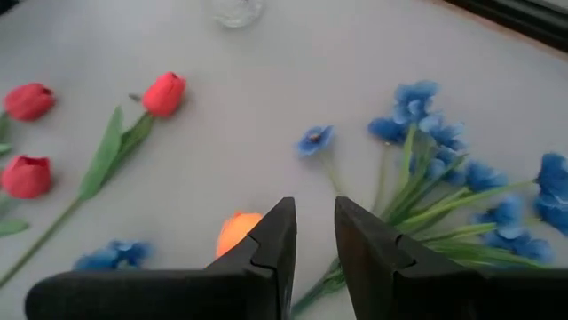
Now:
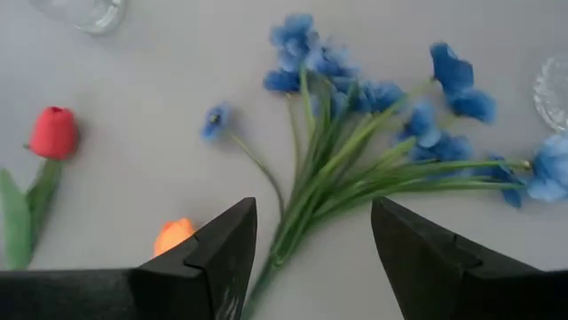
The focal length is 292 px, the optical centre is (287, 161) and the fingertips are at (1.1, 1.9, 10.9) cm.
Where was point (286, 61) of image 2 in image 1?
[399, 115]
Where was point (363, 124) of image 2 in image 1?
[455, 196]
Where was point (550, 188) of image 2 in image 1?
out of view
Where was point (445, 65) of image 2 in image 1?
[554, 174]
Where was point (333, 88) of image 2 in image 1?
[434, 153]
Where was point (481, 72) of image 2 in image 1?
out of view
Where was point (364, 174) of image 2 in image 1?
[437, 239]
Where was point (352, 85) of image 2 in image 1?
[457, 158]
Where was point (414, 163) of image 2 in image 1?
[489, 247]
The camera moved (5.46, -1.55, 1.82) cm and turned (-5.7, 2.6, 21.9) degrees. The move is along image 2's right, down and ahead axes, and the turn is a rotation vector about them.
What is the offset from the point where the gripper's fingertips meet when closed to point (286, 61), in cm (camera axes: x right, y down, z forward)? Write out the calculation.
In image 1: (399, 115)
Lens distortion: small
Corrected for the turn = (399, 115) rotated by (5.7, -2.6, -21.9) degrees = (356, 49)
Parallax in x = 356 − 286 = 70 px
Pixels from centre = 356 − 287 = 69 px
Depth = (focal length × move right − pixels from centre × move ahead) ÷ parallax = (292 × 5.46 − 69 × 1.82) ÷ 70 = (1594.32 − 125.58) ÷ 70 = 1468.74 ÷ 70 = 21.0 cm
Right of the camera = (x − centre x) × depth ÷ focal length = (286 − 287) × 21.0 ÷ 292 = -0.1 cm
Down from the camera = (y − centre y) × depth ÷ focal length = (61 − 161) × 21.0 ÷ 292 = -7.2 cm
From the fingertips = (right, down, depth) − fingertips = (-0.1, -7.2, 21.0) − (1.1, 1.9, 10.9) = (-1.2, -9.1, 10.1) cm
Between the fingers? no
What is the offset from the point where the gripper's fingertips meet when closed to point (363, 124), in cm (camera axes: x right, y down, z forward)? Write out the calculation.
In image 1: (455, 196)
Lens distortion: small
Corrected for the turn = (455, 196) rotated by (5.7, -2.6, -21.9) degrees = (434, 106)
Parallax in x = 434 − 363 = 71 px
Pixels from centre = 434 − 287 = 147 px
Depth = (focal length × move right − pixels from centre × move ahead) ÷ parallax = (292 × 5.46 − 147 × 1.82) ÷ 71 = (1594.32 − 267.54) ÷ 71 = 1326.78 ÷ 71 = 18.7 cm
Right of the camera = (x − centre x) × depth ÷ focal length = (363 − 287) × 18.7 ÷ 292 = 4.9 cm
Down from the camera = (y − centre y) × depth ÷ focal length = (124 − 161) × 18.7 ÷ 292 = -2.4 cm
From the fingertips = (right, down, depth) − fingertips = (4.9, -2.4, 18.7) − (1.1, 1.9, 10.9) = (3.8, -4.3, 7.8) cm
Between the fingers? no
